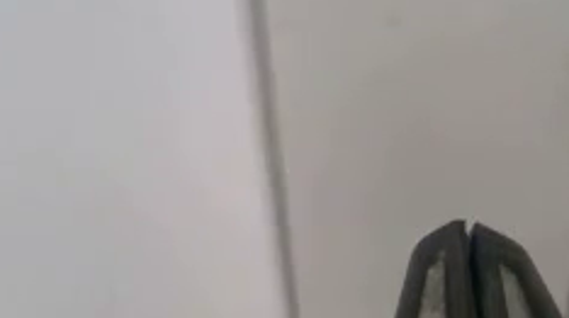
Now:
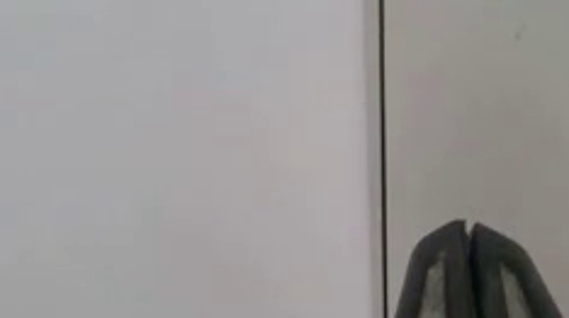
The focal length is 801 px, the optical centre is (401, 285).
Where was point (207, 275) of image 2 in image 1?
[119, 284]
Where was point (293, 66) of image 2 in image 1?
[187, 68]
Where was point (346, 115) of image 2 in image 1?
[245, 113]
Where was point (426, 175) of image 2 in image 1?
[316, 163]
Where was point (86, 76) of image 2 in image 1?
out of view
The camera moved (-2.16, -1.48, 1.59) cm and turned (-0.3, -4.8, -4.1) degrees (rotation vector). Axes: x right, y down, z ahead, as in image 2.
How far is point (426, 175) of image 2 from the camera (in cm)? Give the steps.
In image 1: (316, 163)
Lens distortion: small
Without the rotation = (316, 163) rotated by (0.3, 4.8, 4.1) degrees = (392, 156)
Parallax in x = 392 − 426 = -34 px
Pixels from centre = 392 − 401 = -9 px
Depth = (focal length × move right − pixels from centre × move ahead) / parallax = (801 × (-2.16) − (-9) × 1.59) / (-34) = (-1730.16 − (-14.31)) / (-34) = -1715.85 / (-34) = 50.5 cm
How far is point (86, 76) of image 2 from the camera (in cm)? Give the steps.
In image 1: out of view, so can't triangulate
Depth ≈ 74.0 cm
